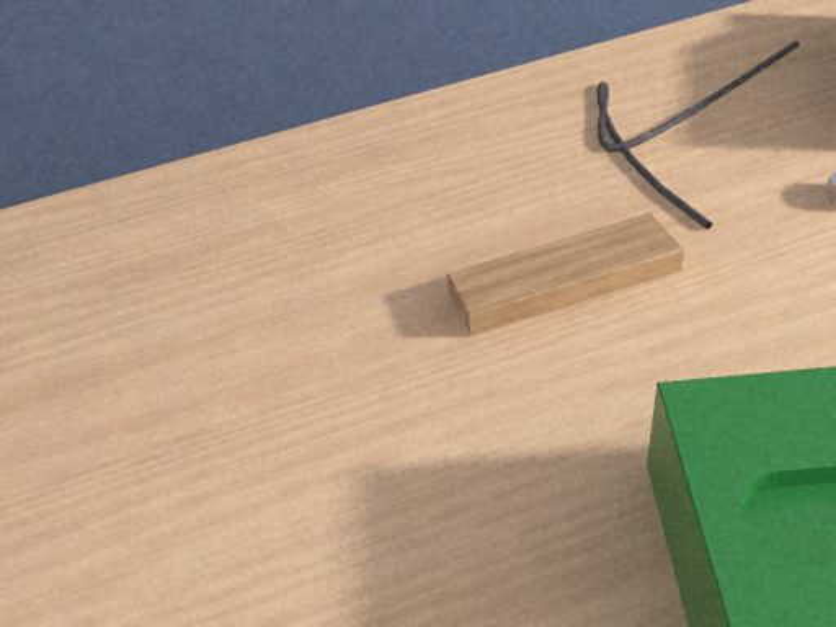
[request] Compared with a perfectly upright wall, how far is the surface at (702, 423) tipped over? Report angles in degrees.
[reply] 90
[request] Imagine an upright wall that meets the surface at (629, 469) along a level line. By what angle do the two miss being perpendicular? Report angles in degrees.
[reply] 0
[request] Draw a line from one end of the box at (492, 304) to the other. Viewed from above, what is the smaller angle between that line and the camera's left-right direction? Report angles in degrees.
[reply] 18
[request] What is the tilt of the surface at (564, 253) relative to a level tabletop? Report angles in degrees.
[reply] 0
